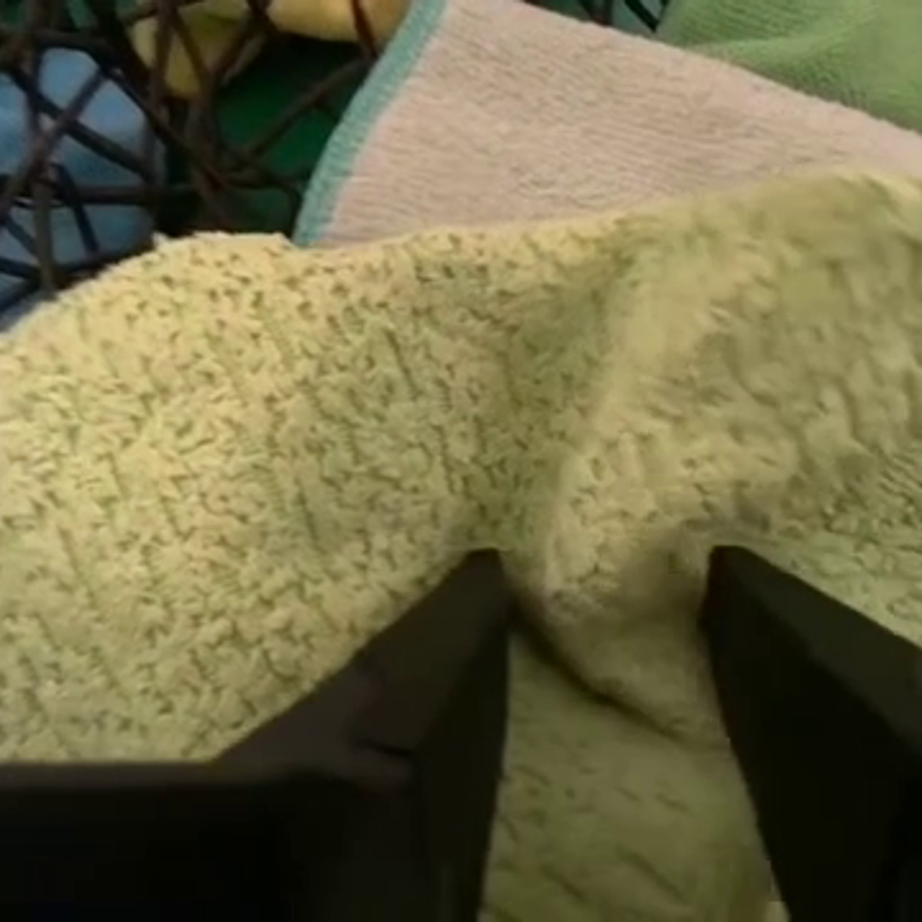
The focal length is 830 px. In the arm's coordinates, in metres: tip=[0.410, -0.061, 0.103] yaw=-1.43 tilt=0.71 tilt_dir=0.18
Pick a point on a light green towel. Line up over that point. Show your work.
Light green towel: pixel (577, 487)
Going straight down, the gripper lands at: (604, 600)
Gap right in the image ≈ -0.004 m
Gap up in the image ≈ 0.011 m
Image right, in the arm's axes = (cos(yaw), sin(yaw)) = (cos(-1.43), sin(-1.43)) = (0.140, -0.990)
Image up, in the arm's axes = (-sin(yaw), cos(yaw)) = (0.990, 0.140)
Move = gap right × image right + gap up × image up = -0.004 × (0.140, -0.990) + 0.011 × (0.990, 0.140) = (0.010, 0.005) m
Target = tip + move = (0.410, -0.061) + (0.010, 0.005) = (0.420, -0.056) m
Distance to move = √(0.010² + 0.005²) = 0.011 m
Lined up already (within 0.02 m)? 0.011 < 0.02, so yes
